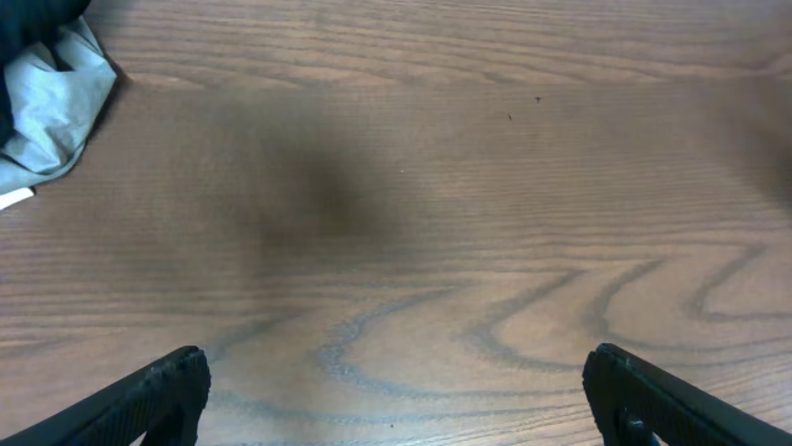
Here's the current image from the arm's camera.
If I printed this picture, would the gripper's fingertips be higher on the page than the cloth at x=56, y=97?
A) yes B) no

B

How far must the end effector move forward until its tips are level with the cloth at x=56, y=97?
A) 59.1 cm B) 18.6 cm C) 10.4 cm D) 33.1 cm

B

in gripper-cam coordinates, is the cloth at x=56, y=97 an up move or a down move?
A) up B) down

A

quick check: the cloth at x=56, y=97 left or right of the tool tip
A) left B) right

A

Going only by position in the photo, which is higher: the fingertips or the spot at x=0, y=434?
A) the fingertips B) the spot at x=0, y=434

A

